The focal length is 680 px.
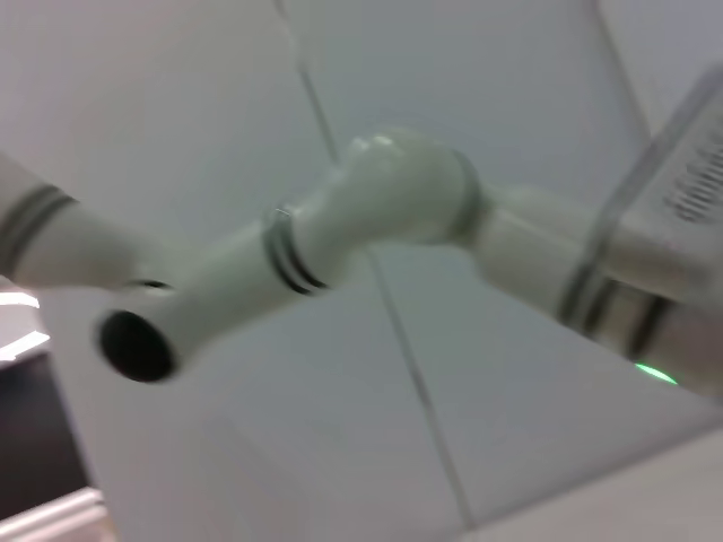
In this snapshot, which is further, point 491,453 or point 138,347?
point 491,453

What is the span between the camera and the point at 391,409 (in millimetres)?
849

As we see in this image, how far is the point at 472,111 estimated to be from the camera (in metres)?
0.877

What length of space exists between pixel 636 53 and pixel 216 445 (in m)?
0.725

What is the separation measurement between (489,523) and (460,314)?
259mm

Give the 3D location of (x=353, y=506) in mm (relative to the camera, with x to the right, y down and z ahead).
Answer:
(-20, 285, 838)

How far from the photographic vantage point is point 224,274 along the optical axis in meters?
0.460

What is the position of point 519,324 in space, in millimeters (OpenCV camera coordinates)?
(190, 66, 869)

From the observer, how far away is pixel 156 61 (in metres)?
0.843

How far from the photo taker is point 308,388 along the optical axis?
0.840 meters

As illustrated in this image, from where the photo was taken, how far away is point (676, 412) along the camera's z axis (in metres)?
0.882

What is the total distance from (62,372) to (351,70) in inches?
19.94

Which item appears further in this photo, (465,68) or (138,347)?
(465,68)

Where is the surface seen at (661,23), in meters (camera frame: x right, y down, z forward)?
(0.356, -0.304, 0.842)

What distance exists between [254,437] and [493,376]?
0.998 ft

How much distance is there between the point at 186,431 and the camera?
824 millimetres

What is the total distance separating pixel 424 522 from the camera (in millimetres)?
845

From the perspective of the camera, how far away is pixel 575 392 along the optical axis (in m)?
0.872

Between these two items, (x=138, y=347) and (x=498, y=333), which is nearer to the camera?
(x=138, y=347)

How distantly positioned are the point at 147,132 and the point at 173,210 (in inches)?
3.94

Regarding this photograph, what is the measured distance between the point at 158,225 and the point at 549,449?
55.8 centimetres
